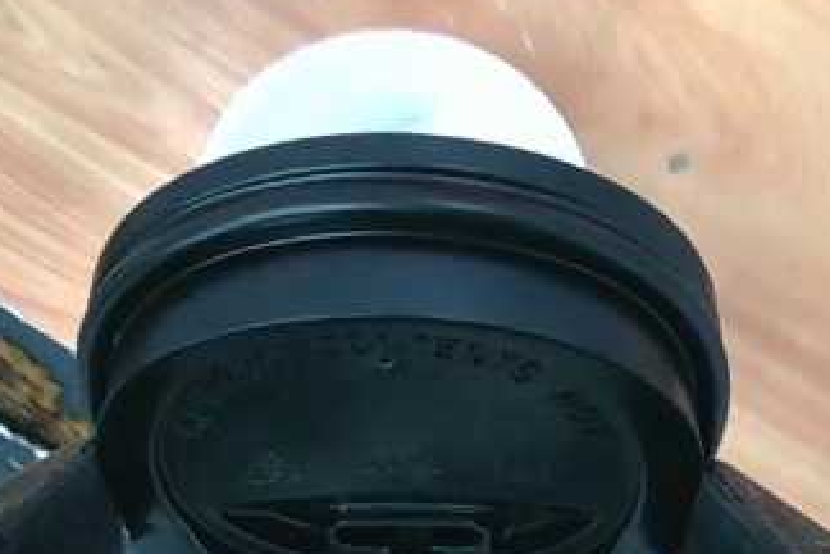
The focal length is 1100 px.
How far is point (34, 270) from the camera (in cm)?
35.4
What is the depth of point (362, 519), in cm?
13.4
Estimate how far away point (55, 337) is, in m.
0.36
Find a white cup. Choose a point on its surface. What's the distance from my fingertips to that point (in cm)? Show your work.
Where the fingertips would meet: at (398, 466), depth ~ 14.9 cm
White cup: at (388, 80), depth ~ 23.3 cm
Ahead = object depth - fingertip depth = 23.3 - 14.9 = 8.4 cm
Right of the fingertips ~ -0.6 cm
Down from the fingertips ~ -7.1 cm
Total distance = sqrt(ahead**2 + right**2 + down**2) = sqrt(8.4**2 + (-0.6)**2 + (-7.1)**2) = 11.0 cm
